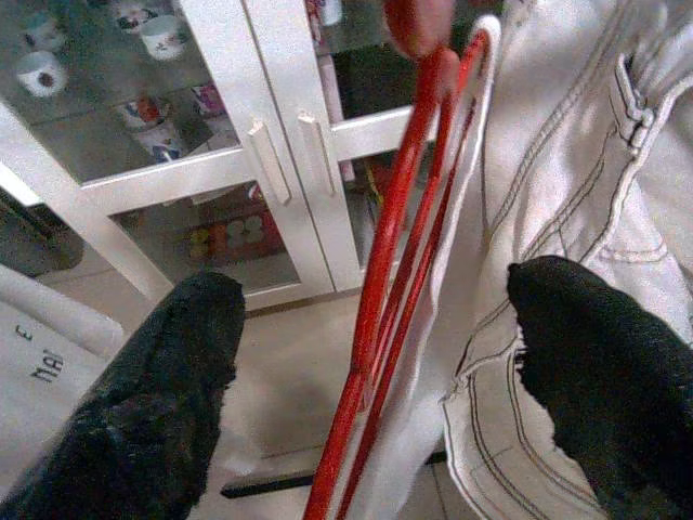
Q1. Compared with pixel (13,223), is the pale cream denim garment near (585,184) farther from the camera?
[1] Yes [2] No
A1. 2

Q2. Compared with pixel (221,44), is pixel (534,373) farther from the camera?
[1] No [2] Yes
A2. 1

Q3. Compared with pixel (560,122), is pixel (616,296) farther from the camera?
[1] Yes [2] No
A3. 2

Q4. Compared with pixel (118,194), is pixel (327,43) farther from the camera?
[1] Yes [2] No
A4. 2

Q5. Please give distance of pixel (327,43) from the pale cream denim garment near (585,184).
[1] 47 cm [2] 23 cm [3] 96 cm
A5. 1

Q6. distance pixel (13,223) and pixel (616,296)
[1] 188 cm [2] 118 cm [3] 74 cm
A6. 2

